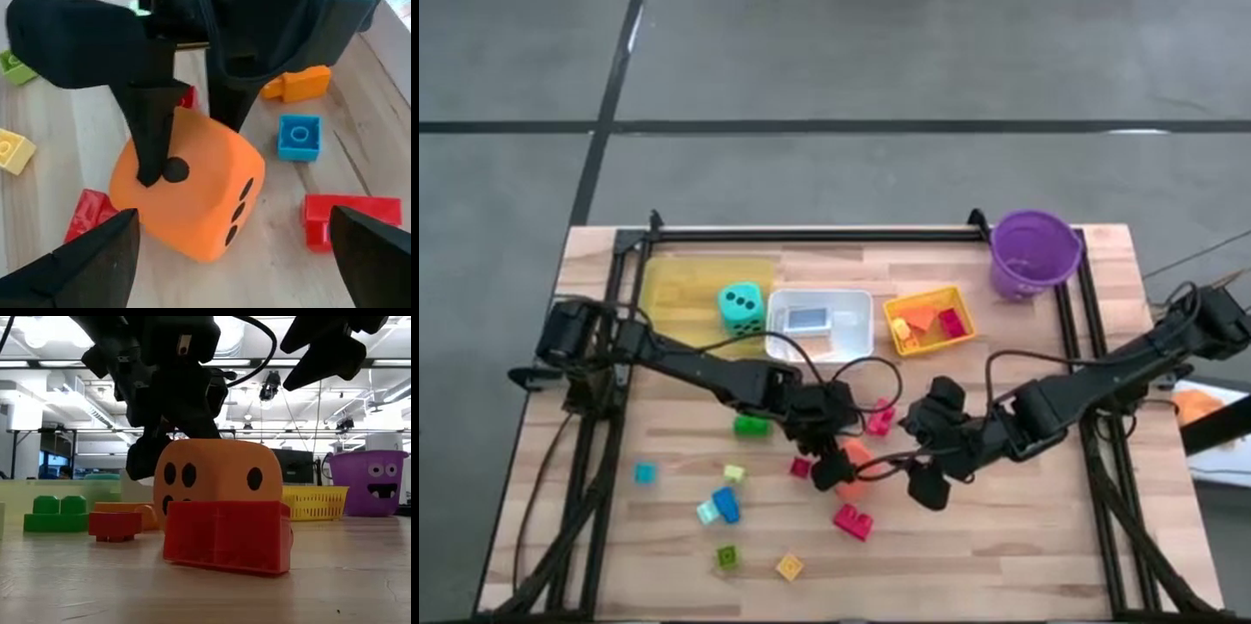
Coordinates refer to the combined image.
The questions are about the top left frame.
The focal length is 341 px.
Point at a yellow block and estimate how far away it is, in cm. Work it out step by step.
Pixel: (5, 148)
Edges: (0, 166), (16, 134)
Span in pixels = sqrt((16 - 0)^2 + (166 - 134)^2) = 36 px
Actual span: about 3.3 cm
Distance = focal length * actual span / span in pixels = 341 * 3.3 / 36 = 31.3 cm
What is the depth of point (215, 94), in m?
0.239
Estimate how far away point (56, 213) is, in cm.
29.2
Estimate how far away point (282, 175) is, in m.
0.279
